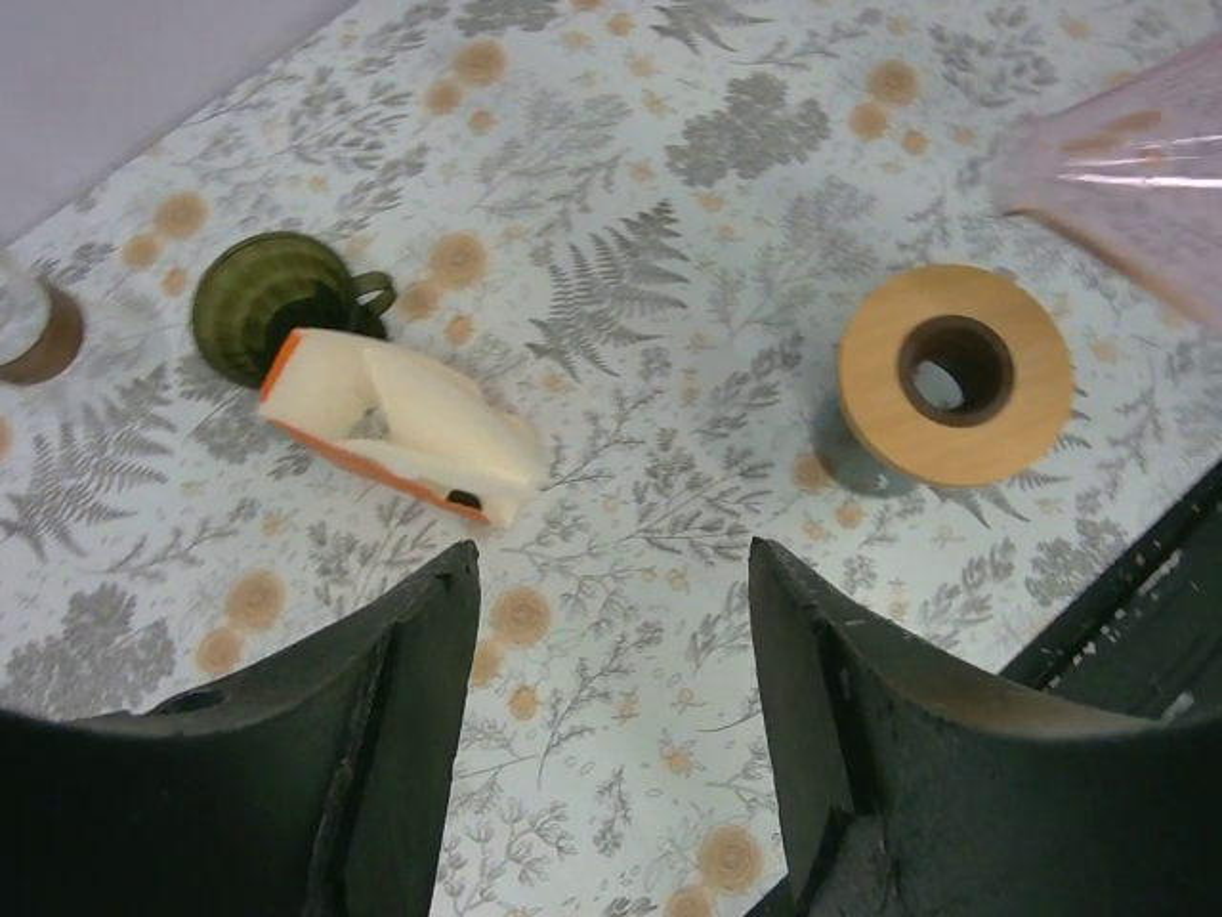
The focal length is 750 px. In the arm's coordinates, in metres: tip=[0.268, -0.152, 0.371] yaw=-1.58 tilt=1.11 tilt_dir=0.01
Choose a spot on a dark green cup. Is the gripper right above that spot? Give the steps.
Dark green cup: at (277, 281)
Going straight down, the gripper lands at: (643, 620)
Error right in the image ≈ -0.240 m
Error up in the image ≈ 0.221 m
Image right, in the arm's axes = (cos(yaw), sin(yaw)) = (cos(-1.58), sin(-1.58)) = (-0.009, -1.000)
Image up, in the arm's axes = (-sin(yaw), cos(yaw)) = (1.000, -0.009)
Move = error right × image right + error up × image up = -0.240 × (-0.009, -1.000) + 0.221 × (1.000, -0.009) = (0.223, 0.238) m
Target = tip + move = (0.268, -0.152) + (0.223, 0.238) = (0.491, 0.086) m
Length of the move = √(0.223² + 0.238²) = 0.326 m
Lined up (within 0.02 m)? 0.326 ≥ 0.02, so no
